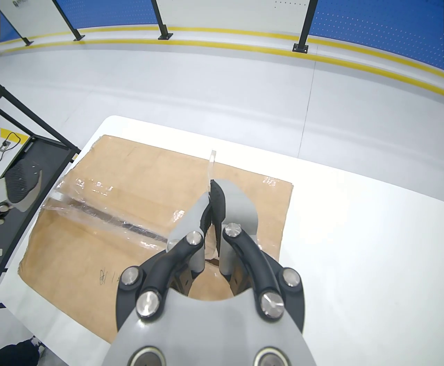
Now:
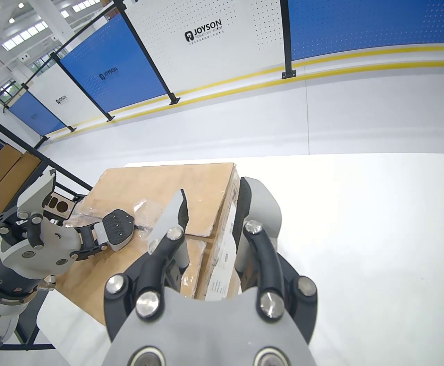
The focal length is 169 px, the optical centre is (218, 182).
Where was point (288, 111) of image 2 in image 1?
[290, 91]
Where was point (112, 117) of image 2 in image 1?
[81, 36]
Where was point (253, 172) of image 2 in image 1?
[272, 169]
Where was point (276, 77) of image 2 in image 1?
[286, 46]
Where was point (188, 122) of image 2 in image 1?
[179, 70]
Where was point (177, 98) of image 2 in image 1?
[169, 34]
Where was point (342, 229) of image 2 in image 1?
[348, 250]
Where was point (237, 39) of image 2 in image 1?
out of view
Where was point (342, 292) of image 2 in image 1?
[337, 305]
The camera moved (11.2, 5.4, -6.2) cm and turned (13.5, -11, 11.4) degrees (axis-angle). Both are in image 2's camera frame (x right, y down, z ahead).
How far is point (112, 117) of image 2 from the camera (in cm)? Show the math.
Same point in image 1: (81, 36)
Lens distortion: too large to triangulate
Depth ≈ 261.4 cm
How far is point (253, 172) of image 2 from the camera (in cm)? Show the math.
Same point in image 1: (272, 169)
Lens distortion: small
With the camera's turn undone = (272, 169) rotated by (-13.5, 11, -11.4) degrees = (311, 195)
Disparity in x = 311 − 253 = 58 px
Pixels from centre = 311 − 218 = 93 px
Depth = (focal length × move right − pixels from centre × move ahead) ÷ disparity = (169 × 11.2 − 93 × (-6.2)) ÷ 58 = (1892.8 − (-576.6)) ÷ 58 = 2469.4 ÷ 58 = 42.6 cm
